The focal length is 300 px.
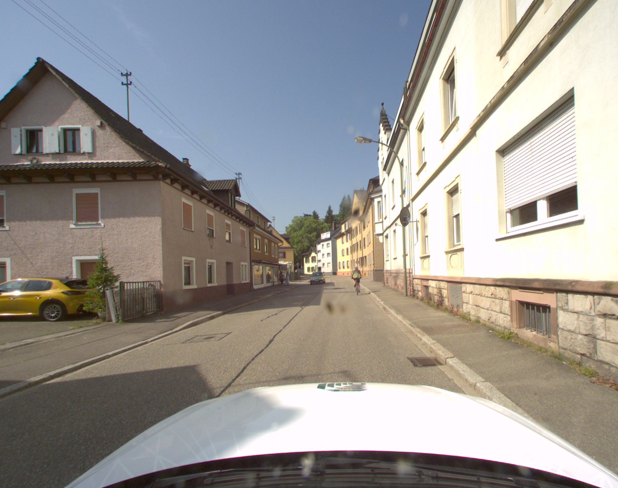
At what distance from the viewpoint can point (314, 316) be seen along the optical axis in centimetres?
969

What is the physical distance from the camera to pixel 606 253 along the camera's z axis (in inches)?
127

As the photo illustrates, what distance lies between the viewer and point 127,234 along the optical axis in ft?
41.5

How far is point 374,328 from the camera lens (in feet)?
24.4

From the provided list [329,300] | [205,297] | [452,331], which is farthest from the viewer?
[205,297]

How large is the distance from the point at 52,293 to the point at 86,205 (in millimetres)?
3888

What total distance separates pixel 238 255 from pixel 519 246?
61.9ft

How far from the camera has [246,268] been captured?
23.8 meters

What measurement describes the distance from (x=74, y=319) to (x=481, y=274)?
12.9 metres

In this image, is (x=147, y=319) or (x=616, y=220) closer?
(x=616, y=220)

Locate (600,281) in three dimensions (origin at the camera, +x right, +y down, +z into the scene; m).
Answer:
(3.51, 0.44, 3.22)

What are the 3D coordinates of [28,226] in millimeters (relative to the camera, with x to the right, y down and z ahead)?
(-10923, -597, 12985)

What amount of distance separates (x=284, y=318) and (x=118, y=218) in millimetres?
8115

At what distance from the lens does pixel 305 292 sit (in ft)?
72.5

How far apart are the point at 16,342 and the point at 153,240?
557 cm

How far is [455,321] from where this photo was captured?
711 cm

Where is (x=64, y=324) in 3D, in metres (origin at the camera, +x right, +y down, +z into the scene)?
(-7.72, 2.58, 10.12)

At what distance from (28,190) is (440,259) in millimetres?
16070

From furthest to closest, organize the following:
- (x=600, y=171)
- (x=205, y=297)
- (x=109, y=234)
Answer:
(x=205, y=297) > (x=109, y=234) > (x=600, y=171)

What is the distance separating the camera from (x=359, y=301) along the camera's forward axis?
46.0 feet

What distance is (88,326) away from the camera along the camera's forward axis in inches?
379

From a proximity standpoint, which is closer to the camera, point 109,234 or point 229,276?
point 109,234

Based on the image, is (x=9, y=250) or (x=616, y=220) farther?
(x=9, y=250)
